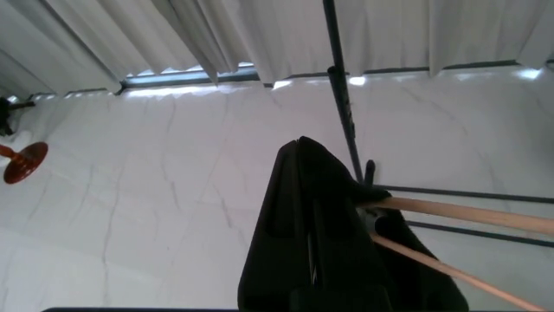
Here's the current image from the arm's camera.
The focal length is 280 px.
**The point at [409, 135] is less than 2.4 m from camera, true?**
Yes.

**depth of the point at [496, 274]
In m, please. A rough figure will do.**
Roughly 0.96 m.

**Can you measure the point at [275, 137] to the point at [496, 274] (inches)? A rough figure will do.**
Roughly 45 in.

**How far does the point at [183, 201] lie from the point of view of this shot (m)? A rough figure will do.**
Roughly 1.59 m.

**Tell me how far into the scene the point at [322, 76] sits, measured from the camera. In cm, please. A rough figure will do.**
Roughly 176 cm.

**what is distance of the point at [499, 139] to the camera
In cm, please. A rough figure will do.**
Roughly 121 cm.

